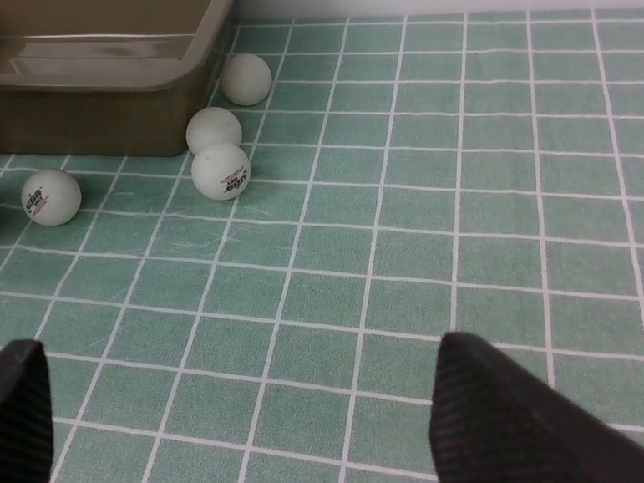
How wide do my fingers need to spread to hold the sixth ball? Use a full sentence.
Measured across, the sixth ball comes to 4.0 cm.

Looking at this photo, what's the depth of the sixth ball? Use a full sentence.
The sixth ball is at a depth of 57.8 cm.

